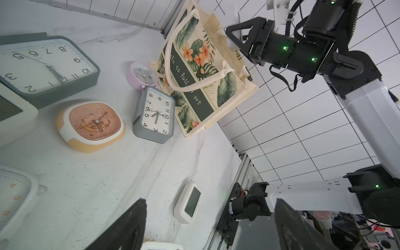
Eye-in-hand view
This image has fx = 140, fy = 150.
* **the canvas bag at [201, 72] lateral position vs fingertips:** Left 15 mm.
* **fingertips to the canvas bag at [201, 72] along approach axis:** 350 mm.
